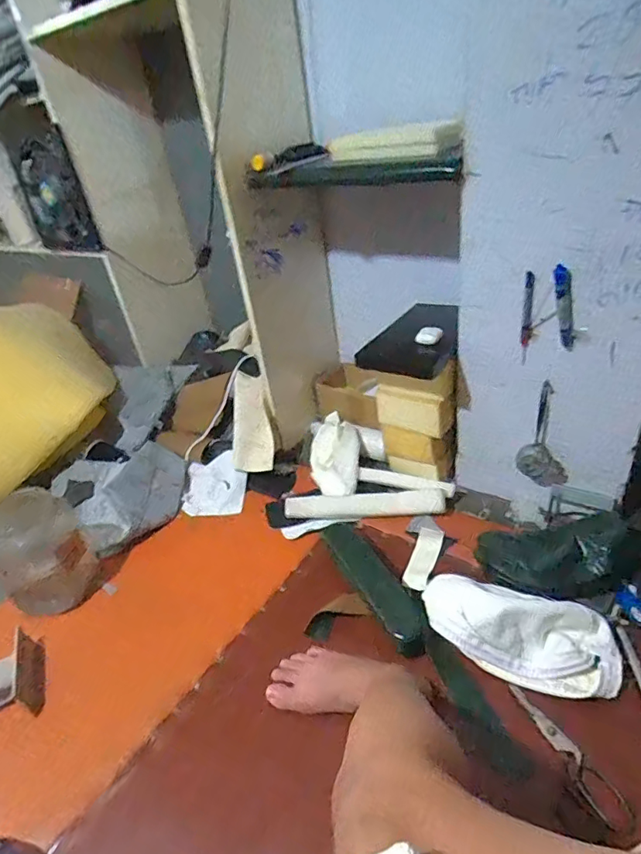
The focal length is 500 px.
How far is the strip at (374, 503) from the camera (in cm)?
106.1
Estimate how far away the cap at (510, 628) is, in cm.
77.5
